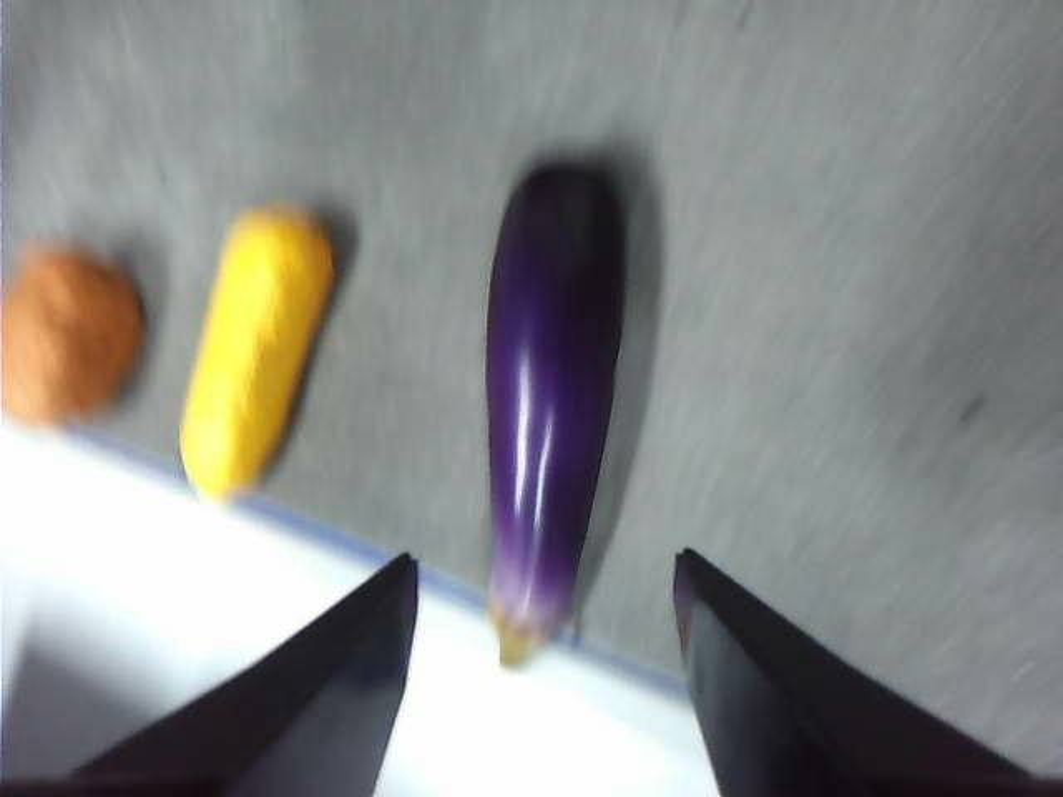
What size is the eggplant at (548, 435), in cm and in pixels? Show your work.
Real span ~ 18.3 cm
Edges: (537, 648), (563, 169)
Span in pixels = sqrt((563 - 537)**2 + (648 - 169)**2) = 480 px
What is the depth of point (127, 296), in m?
0.39
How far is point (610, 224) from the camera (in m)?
0.28
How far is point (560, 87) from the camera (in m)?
0.31
